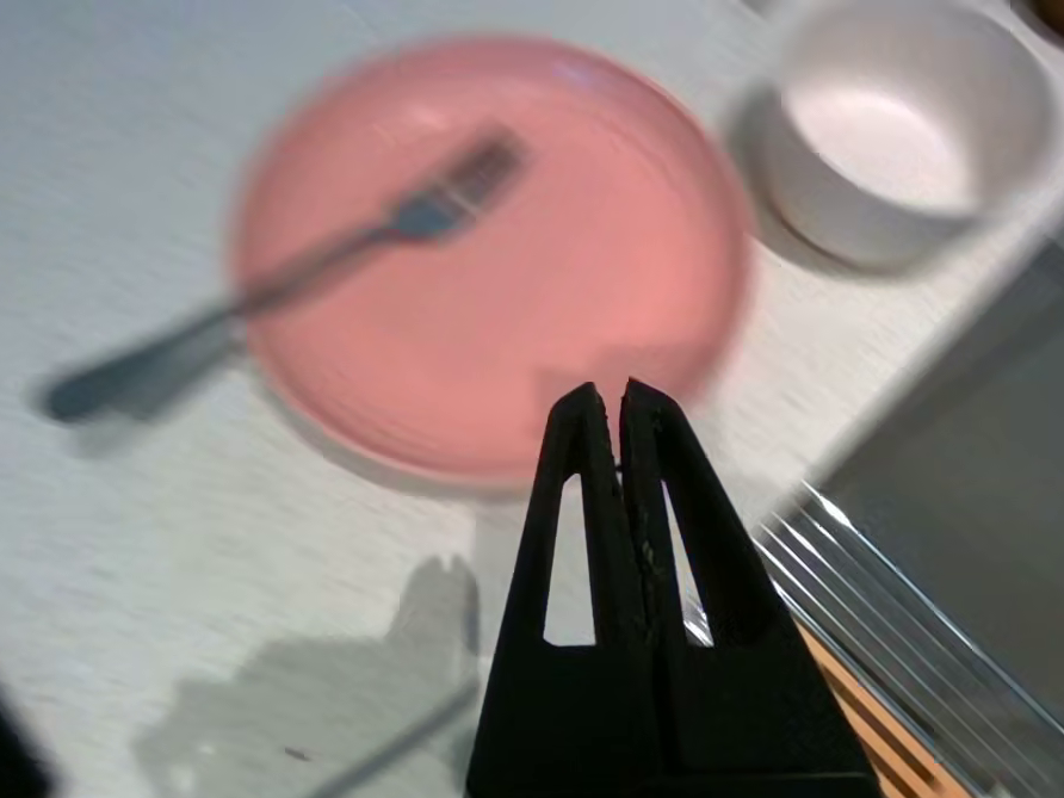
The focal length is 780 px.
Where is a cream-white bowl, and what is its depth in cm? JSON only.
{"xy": [905, 131], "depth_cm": 33.4}
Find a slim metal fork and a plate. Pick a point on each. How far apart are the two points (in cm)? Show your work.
Slim metal fork: at (290, 279), depth ≈ 30.3 cm
Plate: at (494, 255), depth ≈ 31.1 cm
Difference in the image plane ≈ 8.0 cm
Depth difference = 31.1 − 30.3 = 0.8 cm
Straight-line distance = √(difference in the image plane² + depth difference²) = √(8.0² + 0.8²) = 8.0 cm
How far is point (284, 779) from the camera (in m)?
0.254
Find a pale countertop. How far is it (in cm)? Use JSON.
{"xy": [26, 143], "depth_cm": 33.2}
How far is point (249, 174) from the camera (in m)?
0.307
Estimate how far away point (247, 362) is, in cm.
30.3
